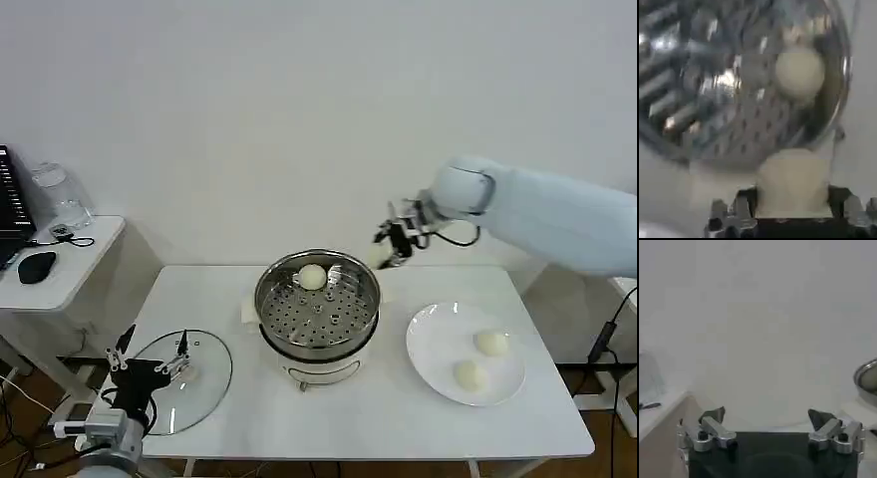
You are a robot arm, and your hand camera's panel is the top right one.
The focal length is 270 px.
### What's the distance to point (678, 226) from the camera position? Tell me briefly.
Maybe 431 mm.

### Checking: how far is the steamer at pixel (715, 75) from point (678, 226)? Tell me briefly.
About 256 mm apart.

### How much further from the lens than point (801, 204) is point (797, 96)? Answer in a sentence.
Depth difference is 207 mm.

